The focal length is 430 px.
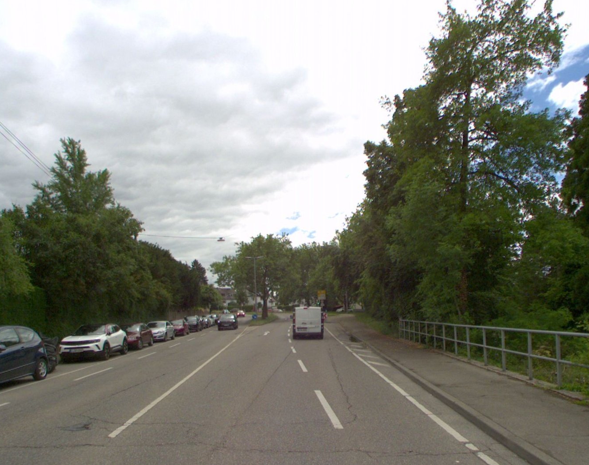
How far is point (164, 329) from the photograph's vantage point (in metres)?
28.4

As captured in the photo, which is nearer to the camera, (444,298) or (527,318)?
(527,318)

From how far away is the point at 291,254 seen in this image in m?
65.3

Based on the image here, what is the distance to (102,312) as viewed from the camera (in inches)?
1028

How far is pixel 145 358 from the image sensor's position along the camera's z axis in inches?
639

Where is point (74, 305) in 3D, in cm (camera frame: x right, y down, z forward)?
(-1173, 383, 2224)

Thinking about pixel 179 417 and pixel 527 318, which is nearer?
pixel 179 417

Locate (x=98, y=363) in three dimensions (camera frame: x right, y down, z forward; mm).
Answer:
(-7520, 4895, 15589)

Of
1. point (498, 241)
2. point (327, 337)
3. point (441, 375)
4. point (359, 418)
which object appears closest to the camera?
point (359, 418)

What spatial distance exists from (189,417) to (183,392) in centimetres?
215

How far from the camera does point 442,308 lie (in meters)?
15.3

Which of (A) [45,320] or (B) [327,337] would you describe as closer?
(A) [45,320]

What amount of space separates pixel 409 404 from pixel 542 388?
2560mm

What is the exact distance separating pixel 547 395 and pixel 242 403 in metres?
5.10

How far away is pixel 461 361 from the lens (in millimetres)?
11905

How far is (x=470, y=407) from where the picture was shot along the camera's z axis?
612 cm

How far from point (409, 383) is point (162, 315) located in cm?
3672

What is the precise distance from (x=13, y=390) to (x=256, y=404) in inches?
267

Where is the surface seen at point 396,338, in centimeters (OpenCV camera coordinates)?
(553, 570, 2281)

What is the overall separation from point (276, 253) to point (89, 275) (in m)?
45.0

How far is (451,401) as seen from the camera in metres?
6.79

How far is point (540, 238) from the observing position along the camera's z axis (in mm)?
14845

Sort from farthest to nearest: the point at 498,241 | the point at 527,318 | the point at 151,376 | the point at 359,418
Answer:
1. the point at 498,241
2. the point at 527,318
3. the point at 151,376
4. the point at 359,418
